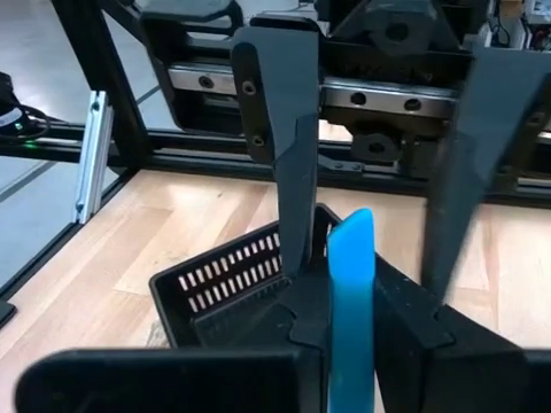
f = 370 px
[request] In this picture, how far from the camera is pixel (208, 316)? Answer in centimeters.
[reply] Around 30.5 cm.
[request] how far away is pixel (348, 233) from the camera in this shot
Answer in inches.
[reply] Estimated at 3.7 in.
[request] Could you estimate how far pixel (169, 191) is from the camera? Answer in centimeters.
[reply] Around 46.6 cm.
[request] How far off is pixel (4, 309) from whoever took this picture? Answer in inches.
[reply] About 13.5 in from the camera.
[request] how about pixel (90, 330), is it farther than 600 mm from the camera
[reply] no
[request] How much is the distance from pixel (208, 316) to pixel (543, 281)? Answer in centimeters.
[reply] Straight line: 28.0 cm.
